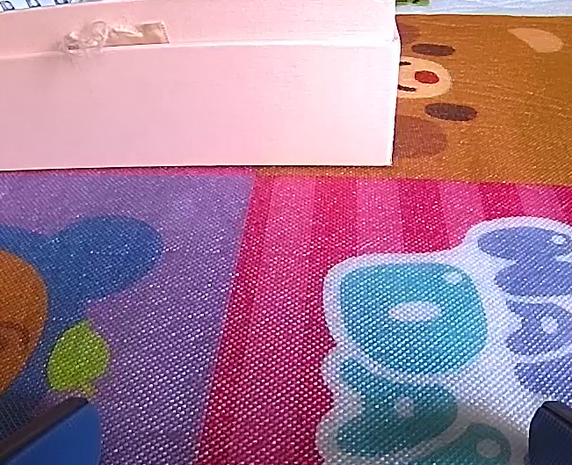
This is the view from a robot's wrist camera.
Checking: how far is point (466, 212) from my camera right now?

around 0.220 m

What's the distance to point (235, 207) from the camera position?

around 0.226 m

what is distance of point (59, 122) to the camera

around 0.238 m

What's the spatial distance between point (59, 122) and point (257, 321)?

around 0.117 m

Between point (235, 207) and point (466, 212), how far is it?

around 0.080 m

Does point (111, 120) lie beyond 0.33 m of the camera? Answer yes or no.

no

